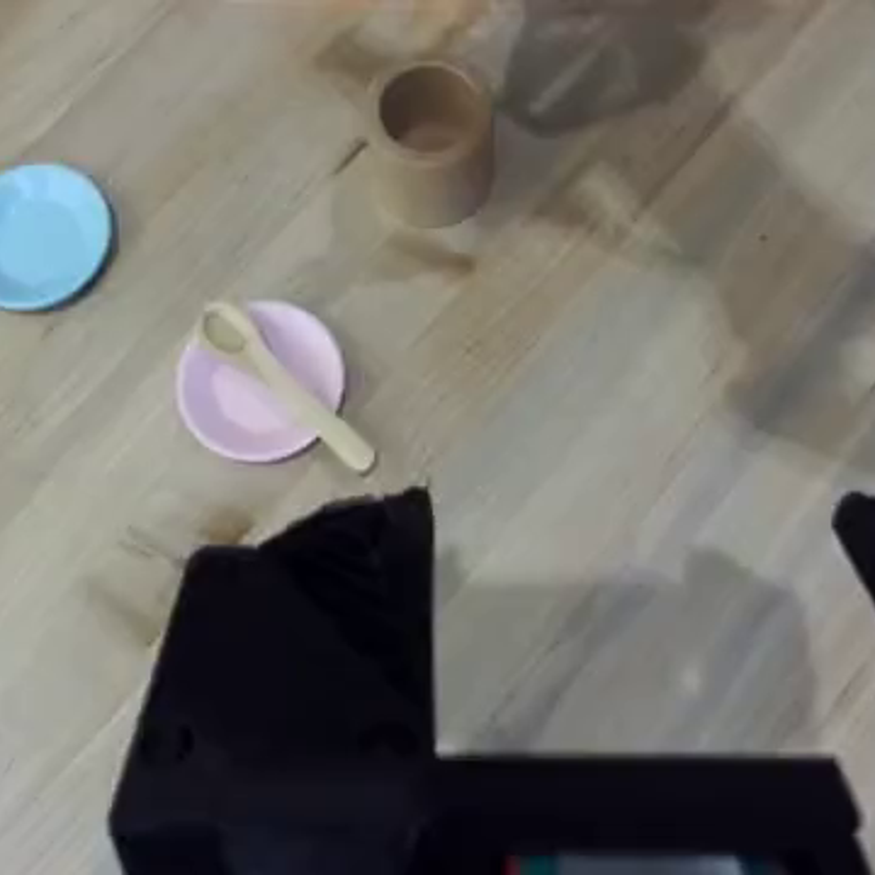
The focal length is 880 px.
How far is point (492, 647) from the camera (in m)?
0.39
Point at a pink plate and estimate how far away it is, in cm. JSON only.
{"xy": [239, 424], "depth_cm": 41.8}
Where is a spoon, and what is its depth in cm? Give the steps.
Pixel: (229, 331)
Edge pixels: (205, 309), (366, 471)
Size in pixels = sqrt((366 - 205)**2 + (471 - 309)**2) = 228 px
Physical size ~ 11.2 cm
Distance = focal length * physical size / size in pixels = 880 * 11.2 / 228 = 43.2 cm
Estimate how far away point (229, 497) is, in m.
0.41
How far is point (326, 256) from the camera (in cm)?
44.3
